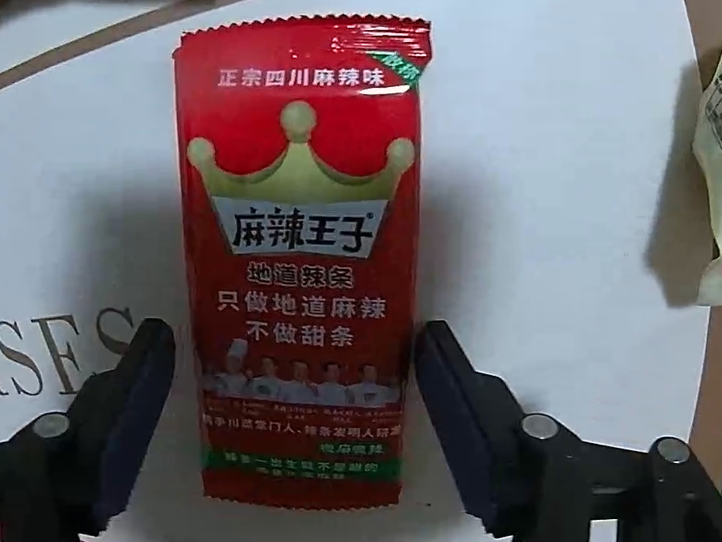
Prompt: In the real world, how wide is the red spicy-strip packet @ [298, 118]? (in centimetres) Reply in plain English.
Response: The red spicy-strip packet @ [298, 118] is approximately 5.4 centimetres in width.

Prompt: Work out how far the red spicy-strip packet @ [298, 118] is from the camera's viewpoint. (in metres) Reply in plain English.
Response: The range from the camera to the red spicy-strip packet @ [298, 118] is 0.105 metres.

